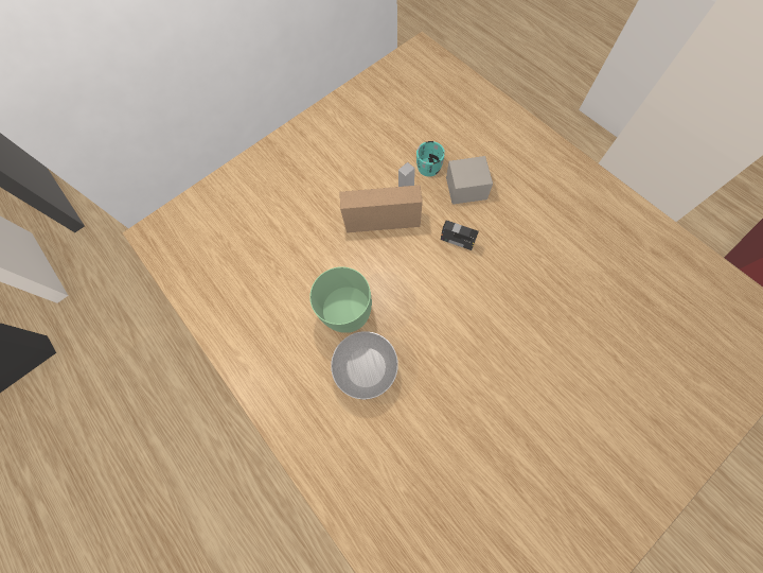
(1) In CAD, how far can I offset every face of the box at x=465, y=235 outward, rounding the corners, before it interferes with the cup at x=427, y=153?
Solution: ~4.7 in
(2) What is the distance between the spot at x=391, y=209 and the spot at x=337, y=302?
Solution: ~7.3 in
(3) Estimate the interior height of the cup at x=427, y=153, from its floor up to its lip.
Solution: ~1.6 in
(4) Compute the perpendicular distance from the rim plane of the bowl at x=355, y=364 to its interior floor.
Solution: ~1.2 in
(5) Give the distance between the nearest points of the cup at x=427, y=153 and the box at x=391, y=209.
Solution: ~3.0 in
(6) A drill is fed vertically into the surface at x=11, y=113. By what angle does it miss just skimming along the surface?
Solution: ~0°
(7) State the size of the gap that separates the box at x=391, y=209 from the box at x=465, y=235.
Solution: ~1.7 in
